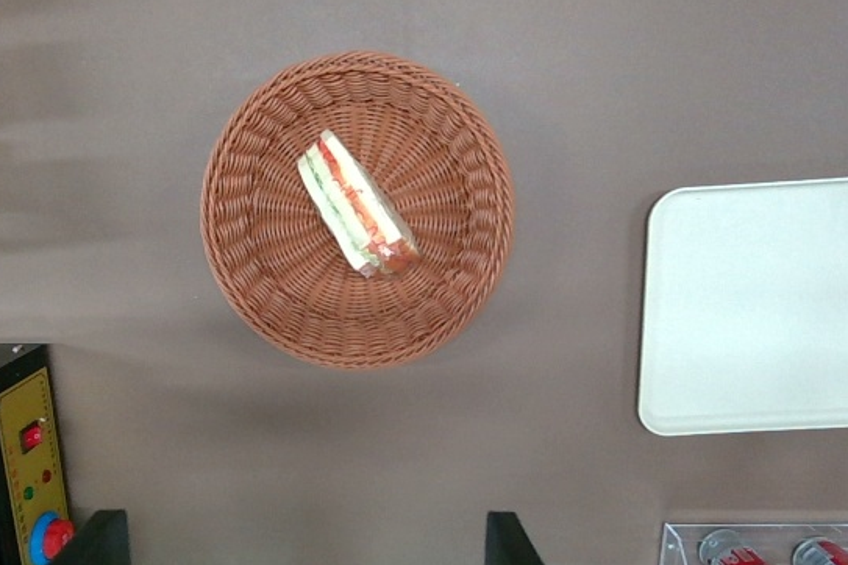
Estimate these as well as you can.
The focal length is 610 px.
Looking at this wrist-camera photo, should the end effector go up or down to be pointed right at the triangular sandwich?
up
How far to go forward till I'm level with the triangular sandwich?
37.2 centimetres
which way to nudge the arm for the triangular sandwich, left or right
right
